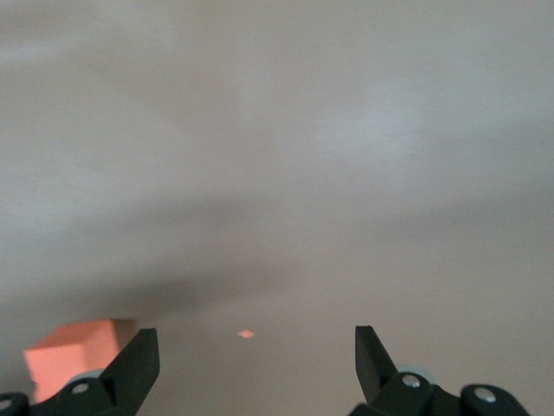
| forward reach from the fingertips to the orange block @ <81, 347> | 0.151 metres |
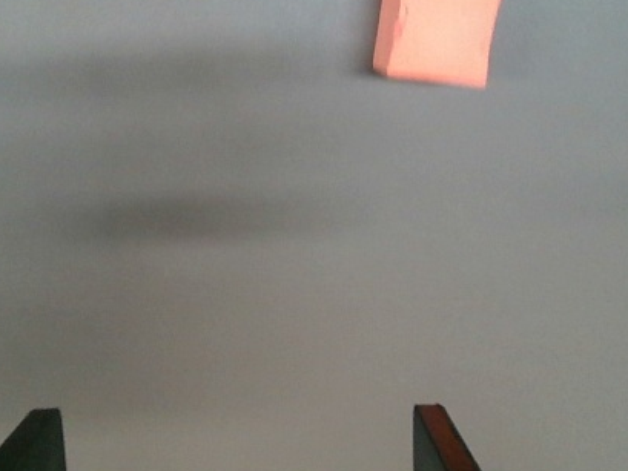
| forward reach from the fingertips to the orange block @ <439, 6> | 0.203 metres |
